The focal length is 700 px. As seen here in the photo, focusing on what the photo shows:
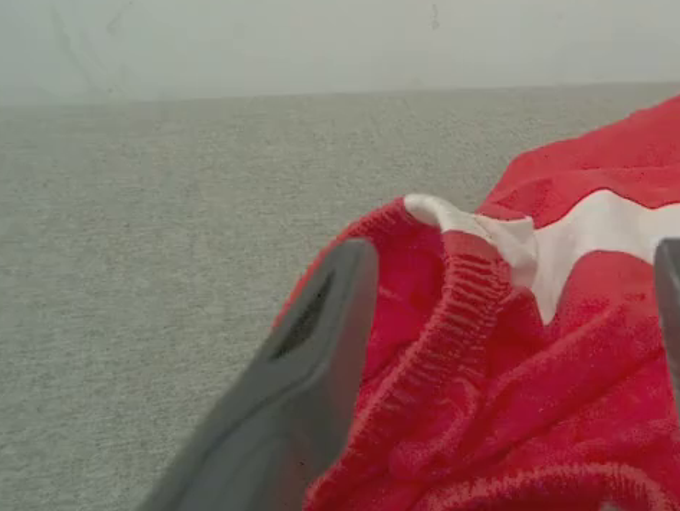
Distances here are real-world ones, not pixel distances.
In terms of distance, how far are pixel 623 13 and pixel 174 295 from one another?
0.47m

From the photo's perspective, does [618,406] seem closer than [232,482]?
No

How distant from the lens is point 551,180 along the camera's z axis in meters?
0.27

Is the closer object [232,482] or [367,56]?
[232,482]

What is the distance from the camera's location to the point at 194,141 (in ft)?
1.24

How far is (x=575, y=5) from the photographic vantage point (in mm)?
554

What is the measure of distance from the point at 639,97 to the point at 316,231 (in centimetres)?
23.8

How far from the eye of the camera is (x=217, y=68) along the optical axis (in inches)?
22.97

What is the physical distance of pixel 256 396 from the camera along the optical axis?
83 millimetres

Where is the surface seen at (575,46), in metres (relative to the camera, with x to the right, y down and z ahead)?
(0.200, -0.183, 0.578)

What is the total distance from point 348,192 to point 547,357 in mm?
149

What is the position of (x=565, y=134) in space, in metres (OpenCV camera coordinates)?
(0.120, -0.066, 0.366)

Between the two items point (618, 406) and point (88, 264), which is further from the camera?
point (88, 264)

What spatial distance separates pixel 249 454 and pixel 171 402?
0.17 meters

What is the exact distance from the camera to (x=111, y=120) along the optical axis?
0.41 metres

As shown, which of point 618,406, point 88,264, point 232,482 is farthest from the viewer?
point 88,264

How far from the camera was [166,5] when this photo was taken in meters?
0.55

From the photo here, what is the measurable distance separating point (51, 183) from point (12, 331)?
10.0 cm

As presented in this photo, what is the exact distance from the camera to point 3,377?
9.96 inches

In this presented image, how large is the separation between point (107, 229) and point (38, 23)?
30.9 centimetres

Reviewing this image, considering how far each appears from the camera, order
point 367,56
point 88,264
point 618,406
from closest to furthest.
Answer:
point 618,406 → point 88,264 → point 367,56

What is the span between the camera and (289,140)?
0.38m

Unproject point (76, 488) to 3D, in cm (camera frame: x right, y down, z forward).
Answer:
(-6.9, 6.3, 21.9)
